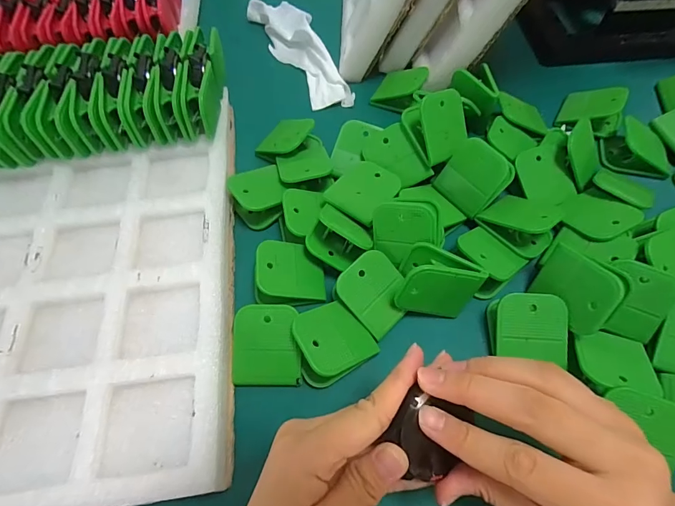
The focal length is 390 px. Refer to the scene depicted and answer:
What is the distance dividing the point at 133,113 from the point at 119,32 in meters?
0.124

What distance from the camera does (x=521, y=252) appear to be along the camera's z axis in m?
0.307

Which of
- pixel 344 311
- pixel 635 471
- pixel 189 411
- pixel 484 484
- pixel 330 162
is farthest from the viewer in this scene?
pixel 330 162

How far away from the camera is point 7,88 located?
323 millimetres

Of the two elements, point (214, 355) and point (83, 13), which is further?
point (83, 13)

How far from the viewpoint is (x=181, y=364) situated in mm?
254

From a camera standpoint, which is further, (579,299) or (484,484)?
(579,299)

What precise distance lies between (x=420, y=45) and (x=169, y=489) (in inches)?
17.13

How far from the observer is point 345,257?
1.009 feet

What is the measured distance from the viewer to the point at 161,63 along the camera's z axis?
33.1cm

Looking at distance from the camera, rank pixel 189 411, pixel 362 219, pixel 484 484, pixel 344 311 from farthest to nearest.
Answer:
pixel 362 219
pixel 344 311
pixel 189 411
pixel 484 484

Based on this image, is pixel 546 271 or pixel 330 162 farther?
pixel 330 162

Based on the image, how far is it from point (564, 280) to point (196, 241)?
27.3cm

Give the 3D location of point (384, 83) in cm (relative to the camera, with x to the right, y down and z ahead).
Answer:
(5.1, -18.2, 41.1)

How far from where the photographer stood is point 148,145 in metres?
0.348

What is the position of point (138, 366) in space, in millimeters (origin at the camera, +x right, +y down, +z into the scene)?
(-130, 74, 256)

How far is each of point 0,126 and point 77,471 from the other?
0.270 m

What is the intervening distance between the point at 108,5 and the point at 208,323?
1.175ft

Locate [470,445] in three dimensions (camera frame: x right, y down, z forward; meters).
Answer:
(0.058, 0.084, 0.170)

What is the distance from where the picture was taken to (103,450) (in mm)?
236

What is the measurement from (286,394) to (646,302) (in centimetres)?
26.6

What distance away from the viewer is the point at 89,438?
236 mm

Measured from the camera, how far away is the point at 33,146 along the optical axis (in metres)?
0.326
